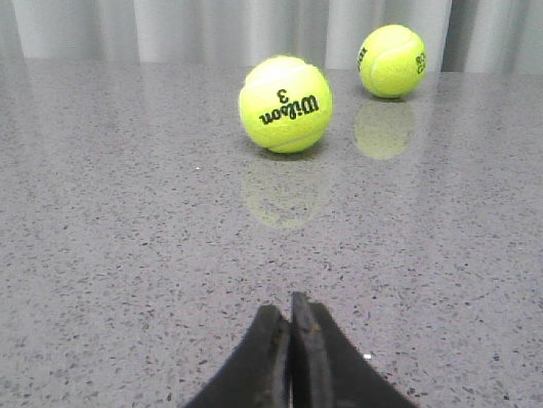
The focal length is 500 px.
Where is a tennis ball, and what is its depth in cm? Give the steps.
Pixel: (286, 99)
Opposite edges: (285, 56), (285, 152)
Apparent size = 152 − 56 = 96 px
Physical size ≈ 6.7 cm
Distance from the camera = focal length × physical size / apparent size = 500 × 6.7 / 96 = 34.9 cm
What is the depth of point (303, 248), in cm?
26.3
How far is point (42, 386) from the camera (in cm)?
18.1
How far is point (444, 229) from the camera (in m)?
0.283
